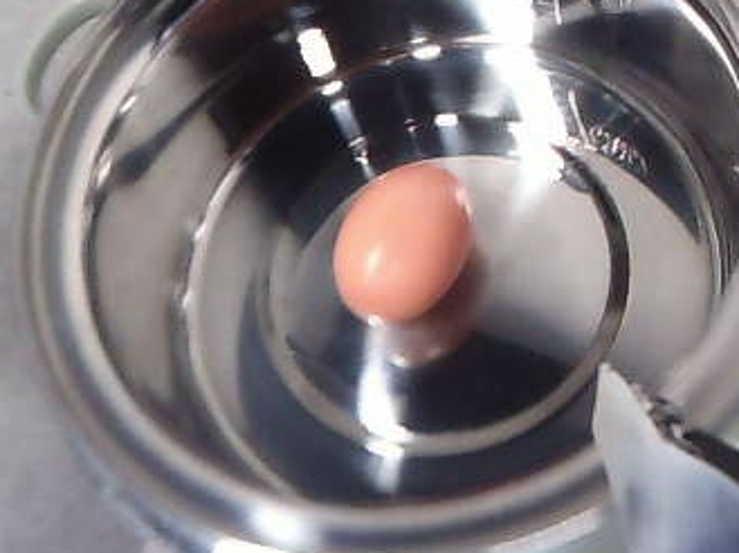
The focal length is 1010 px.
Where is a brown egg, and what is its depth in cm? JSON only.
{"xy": [405, 239], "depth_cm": 33.0}
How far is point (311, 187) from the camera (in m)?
0.41
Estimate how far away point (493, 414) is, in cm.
35.4
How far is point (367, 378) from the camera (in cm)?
37.8
